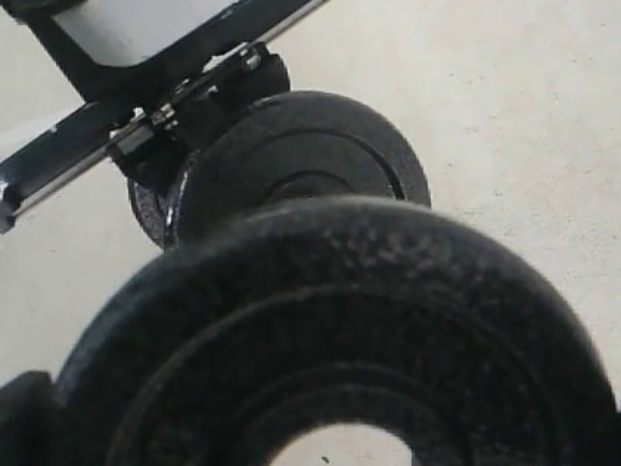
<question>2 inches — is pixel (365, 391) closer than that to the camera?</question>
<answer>No.</answer>
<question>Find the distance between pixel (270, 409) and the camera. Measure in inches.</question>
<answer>4.2</answer>
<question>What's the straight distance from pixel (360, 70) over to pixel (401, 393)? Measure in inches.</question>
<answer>16.1</answer>
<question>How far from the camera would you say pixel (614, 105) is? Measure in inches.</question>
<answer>16.0</answer>
